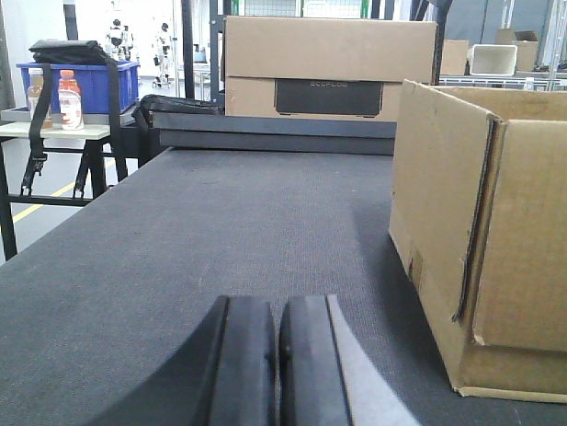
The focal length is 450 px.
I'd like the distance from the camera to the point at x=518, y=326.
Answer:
~11.8 in
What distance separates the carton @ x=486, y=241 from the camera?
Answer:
~11.2 in
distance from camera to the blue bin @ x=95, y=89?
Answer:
~53.4 in
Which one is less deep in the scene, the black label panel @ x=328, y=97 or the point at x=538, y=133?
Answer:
The point at x=538, y=133
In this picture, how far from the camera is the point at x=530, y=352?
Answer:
~12.2 in
